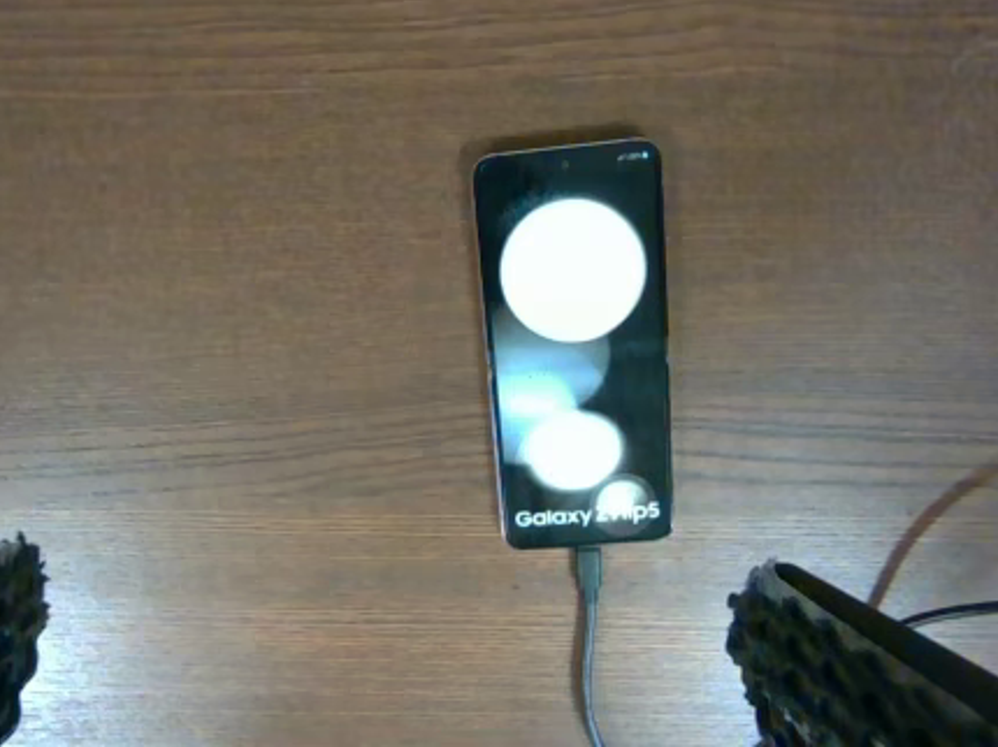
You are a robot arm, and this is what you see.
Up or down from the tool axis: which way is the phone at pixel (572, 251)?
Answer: down
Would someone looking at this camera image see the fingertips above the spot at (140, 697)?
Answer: yes
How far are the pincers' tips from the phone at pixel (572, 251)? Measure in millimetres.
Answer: 218 millimeters
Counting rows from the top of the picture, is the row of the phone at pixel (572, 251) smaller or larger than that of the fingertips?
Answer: smaller
